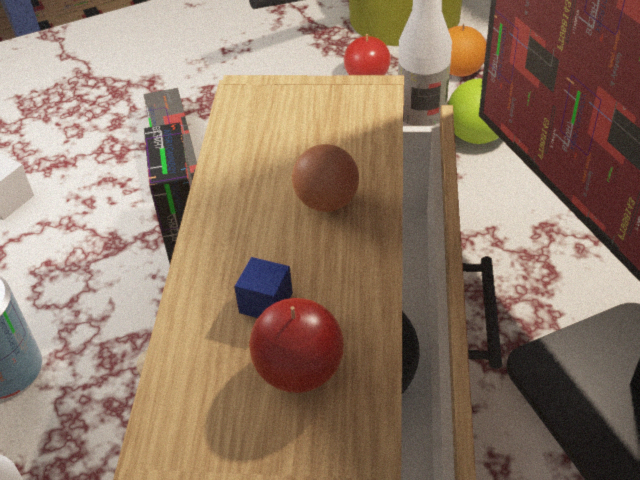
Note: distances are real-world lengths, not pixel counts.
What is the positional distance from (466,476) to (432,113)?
1.746 ft

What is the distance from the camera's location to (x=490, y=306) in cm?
74.2

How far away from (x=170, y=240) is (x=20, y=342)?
0.550ft

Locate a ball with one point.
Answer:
[325, 177]

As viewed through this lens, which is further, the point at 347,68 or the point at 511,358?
the point at 347,68

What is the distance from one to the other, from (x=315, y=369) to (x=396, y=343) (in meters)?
0.09

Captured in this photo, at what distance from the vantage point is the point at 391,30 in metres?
1.18

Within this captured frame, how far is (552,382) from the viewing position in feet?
2.56

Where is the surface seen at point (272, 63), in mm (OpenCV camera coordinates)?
(-67, -249, 1185)

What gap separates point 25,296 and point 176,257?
0.29 m

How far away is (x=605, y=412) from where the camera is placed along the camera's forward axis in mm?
755

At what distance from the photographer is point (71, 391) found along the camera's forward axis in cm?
81.1

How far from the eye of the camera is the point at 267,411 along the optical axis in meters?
0.58

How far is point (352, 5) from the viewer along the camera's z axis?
3.971 feet

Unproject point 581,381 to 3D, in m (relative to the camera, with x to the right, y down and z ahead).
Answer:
(0.243, 0.131, 0.779)

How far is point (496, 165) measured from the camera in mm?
1011

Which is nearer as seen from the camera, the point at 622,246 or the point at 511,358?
the point at 622,246

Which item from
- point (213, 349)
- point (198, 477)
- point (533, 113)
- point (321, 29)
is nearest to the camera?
point (198, 477)
